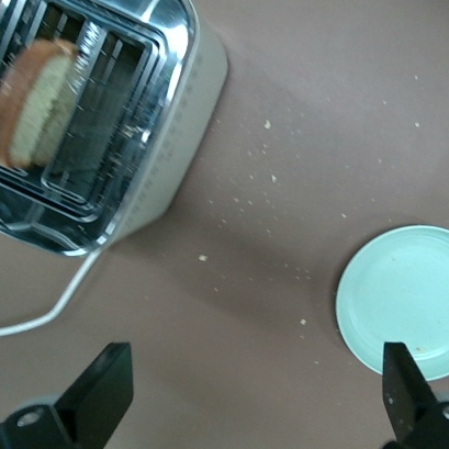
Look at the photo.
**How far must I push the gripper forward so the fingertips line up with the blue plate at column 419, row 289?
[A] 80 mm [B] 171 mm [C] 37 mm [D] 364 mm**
[D]

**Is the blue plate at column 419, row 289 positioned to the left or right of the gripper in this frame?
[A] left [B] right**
[B]

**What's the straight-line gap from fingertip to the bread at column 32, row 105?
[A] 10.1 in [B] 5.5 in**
[A]

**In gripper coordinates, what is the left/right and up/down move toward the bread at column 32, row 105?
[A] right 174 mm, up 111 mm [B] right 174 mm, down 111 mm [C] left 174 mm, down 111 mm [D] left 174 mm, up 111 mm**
[D]

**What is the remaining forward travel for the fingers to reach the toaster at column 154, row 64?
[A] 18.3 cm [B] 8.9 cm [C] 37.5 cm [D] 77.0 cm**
[A]

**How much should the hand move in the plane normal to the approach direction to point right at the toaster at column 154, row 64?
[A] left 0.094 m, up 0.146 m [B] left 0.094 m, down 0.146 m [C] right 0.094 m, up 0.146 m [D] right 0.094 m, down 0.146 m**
[A]

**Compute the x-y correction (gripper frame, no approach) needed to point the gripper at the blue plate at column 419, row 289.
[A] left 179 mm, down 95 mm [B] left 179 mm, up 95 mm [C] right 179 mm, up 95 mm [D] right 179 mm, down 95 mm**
[D]

